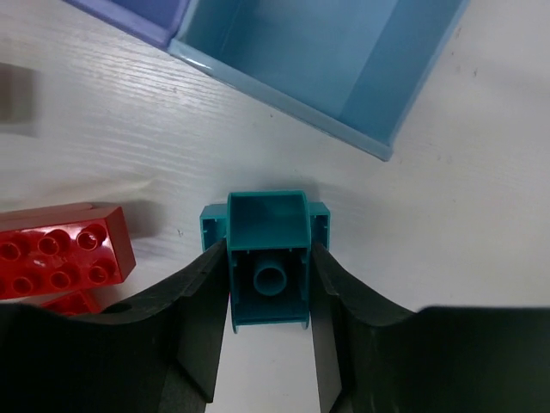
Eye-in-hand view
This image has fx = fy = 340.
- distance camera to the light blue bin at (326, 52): 16.4 cm
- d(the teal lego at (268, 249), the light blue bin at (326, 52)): 10.0 cm
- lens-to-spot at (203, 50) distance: 12.3 cm
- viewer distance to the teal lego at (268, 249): 13.6 cm
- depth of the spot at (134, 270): 18.8 cm
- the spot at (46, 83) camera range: 15.8 cm
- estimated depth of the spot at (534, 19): 17.1 cm
